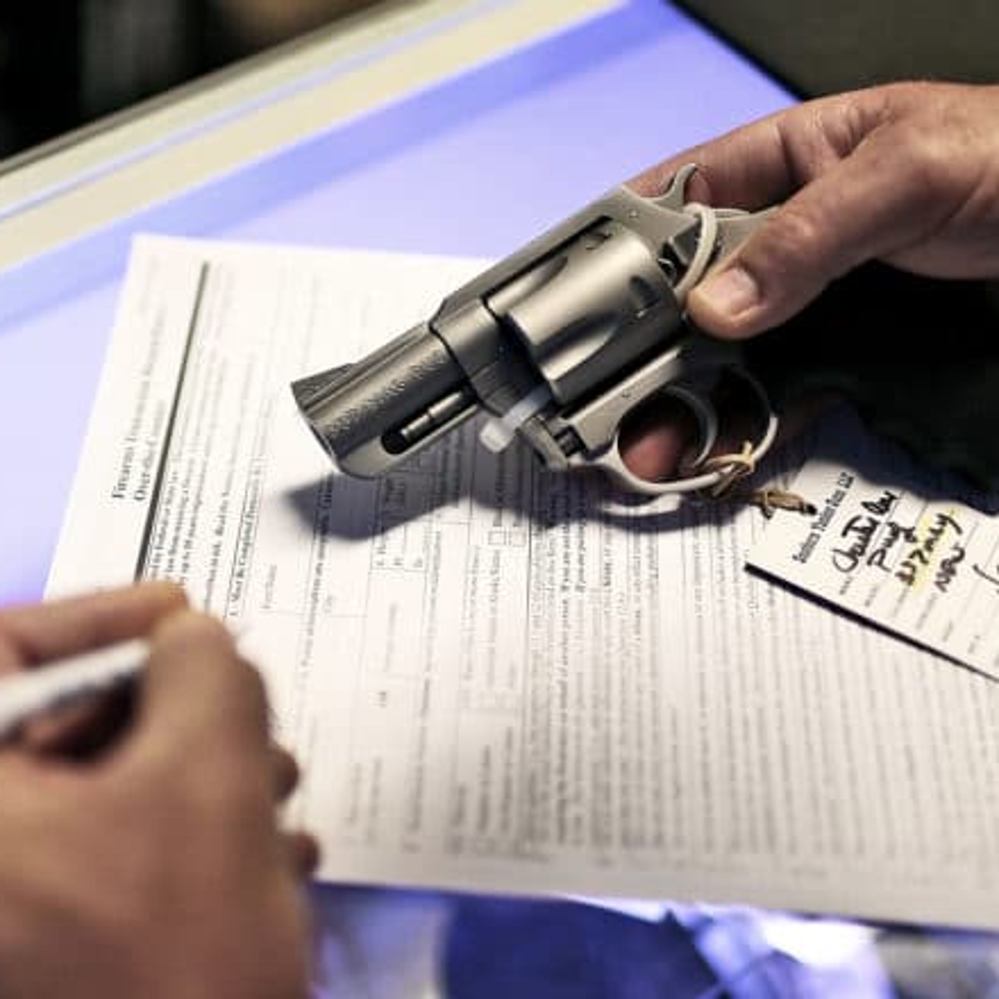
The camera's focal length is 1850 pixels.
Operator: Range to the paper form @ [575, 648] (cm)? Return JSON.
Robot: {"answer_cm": 42}
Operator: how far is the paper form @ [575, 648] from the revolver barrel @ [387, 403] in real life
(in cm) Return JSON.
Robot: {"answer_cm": 7}
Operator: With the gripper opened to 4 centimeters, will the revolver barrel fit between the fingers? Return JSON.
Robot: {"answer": true}
